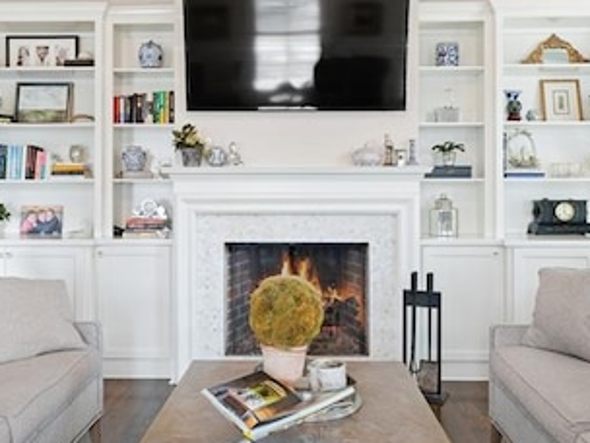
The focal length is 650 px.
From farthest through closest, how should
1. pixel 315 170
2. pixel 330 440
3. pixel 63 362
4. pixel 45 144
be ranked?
pixel 45 144, pixel 315 170, pixel 63 362, pixel 330 440

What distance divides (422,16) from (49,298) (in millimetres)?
2791

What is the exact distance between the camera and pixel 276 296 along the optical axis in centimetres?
219

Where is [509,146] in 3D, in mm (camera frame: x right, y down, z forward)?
(1471, -517, 4422)

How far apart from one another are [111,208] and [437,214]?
6.98 feet

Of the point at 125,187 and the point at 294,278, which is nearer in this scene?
the point at 294,278

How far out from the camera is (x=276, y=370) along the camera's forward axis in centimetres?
224

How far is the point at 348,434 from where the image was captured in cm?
197

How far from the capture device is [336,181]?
3.83 metres

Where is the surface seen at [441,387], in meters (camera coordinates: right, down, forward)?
(0.85, 0.96, 3.80)

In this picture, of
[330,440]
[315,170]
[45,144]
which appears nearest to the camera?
[330,440]

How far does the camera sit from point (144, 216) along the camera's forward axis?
4.24 meters

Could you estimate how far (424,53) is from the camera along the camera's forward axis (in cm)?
443

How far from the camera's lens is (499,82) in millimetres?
4070

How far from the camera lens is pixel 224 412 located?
1923 mm

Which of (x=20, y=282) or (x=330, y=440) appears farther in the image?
(x=20, y=282)

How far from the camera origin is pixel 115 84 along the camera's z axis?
442 cm

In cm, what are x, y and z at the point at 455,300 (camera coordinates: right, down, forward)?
(101, 49, 409)

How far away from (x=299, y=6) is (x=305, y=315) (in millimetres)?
2277

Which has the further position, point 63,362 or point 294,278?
point 63,362

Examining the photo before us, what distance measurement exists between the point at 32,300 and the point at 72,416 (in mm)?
529

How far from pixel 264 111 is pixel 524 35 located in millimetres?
1958

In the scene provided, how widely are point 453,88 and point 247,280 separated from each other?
193 cm
